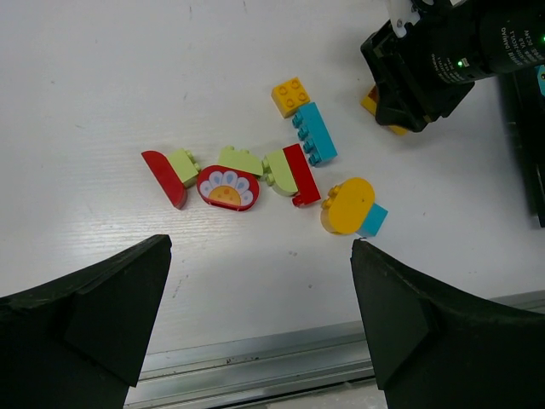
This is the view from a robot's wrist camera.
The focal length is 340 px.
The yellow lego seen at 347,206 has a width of 4.4 cm.
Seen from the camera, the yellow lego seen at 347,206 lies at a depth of 35.1 cm.
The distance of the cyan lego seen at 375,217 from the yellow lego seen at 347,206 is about 3.4 cm.
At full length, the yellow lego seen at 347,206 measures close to 6.4 cm.
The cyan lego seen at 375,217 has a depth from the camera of 35.3 cm.
